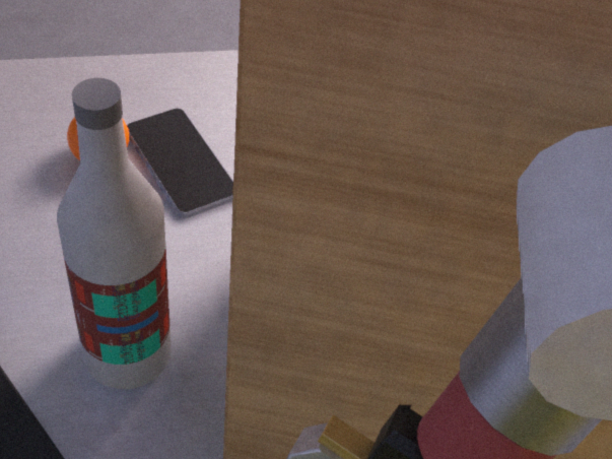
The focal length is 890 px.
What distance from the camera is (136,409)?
0.749 metres

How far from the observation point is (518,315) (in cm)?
32.9

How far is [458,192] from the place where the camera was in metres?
0.432

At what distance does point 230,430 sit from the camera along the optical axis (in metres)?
0.666

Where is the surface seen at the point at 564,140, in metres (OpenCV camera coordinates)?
(0.096, -0.033, 0.329)

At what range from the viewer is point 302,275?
0.506m

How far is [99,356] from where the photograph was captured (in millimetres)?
725

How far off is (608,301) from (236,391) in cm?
38.3

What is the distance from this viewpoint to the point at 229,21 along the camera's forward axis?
2.081 m

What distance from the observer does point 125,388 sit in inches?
29.88

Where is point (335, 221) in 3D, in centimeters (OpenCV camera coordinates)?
(1.5, -0.4, 46.6)

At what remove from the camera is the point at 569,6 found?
0.343 metres

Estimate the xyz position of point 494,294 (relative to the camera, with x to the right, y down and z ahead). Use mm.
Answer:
(103, 36, 486)
